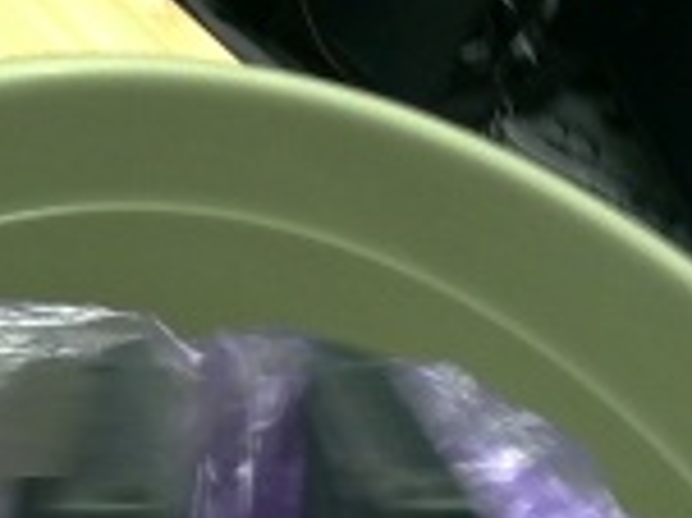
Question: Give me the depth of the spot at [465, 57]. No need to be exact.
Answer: 182 centimetres

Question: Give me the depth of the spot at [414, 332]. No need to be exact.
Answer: 23 centimetres

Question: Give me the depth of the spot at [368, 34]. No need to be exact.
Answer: 169 centimetres

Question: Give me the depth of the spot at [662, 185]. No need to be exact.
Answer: 200 centimetres

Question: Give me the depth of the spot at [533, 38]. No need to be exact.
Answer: 198 centimetres

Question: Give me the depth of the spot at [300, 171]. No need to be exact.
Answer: 21 centimetres

